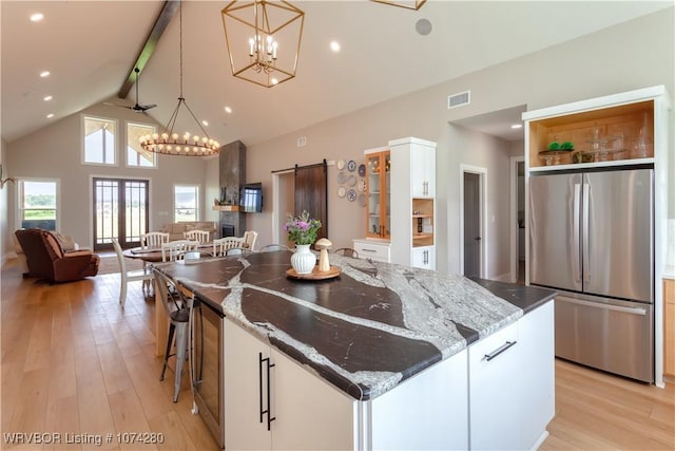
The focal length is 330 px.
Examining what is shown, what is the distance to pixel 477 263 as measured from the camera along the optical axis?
5.56 metres

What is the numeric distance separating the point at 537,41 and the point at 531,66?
251 mm

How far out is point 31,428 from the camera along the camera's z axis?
6.97ft

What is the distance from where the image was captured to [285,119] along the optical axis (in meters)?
7.04

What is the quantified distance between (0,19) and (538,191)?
6155 mm

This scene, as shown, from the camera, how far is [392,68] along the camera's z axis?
4594 millimetres

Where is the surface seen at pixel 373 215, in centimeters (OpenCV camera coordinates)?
(57, -15, 511)

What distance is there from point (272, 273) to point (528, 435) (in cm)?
186

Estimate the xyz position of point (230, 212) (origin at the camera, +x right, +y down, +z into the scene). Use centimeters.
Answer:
(-315, -37, 960)

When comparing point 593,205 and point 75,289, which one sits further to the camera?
point 75,289

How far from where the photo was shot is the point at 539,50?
3617 mm

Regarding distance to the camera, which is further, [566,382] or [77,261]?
[77,261]

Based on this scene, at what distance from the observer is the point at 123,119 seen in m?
10.5

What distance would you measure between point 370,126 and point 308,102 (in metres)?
1.41

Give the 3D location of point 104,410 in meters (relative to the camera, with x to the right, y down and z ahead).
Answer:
(-1.65, 1.31, 2.32)

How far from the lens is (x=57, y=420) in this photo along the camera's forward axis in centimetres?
220

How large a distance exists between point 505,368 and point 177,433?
2.00 metres

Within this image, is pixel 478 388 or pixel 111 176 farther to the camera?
pixel 111 176

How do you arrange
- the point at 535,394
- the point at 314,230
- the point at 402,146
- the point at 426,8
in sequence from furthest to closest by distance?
1. the point at 402,146
2. the point at 426,8
3. the point at 314,230
4. the point at 535,394

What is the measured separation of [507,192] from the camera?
20.0 ft

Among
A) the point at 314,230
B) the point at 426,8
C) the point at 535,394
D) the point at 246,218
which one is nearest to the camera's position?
the point at 535,394

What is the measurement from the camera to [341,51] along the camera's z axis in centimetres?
468

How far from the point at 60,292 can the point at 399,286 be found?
6.14m
